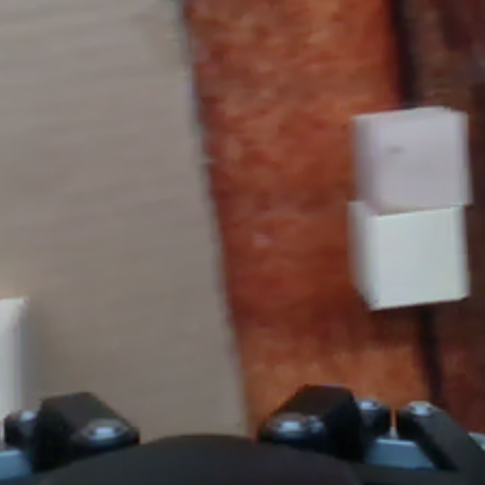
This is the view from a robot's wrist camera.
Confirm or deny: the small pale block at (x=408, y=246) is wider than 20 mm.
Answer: Yep.
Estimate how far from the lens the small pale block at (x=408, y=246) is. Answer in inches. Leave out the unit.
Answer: 12.3
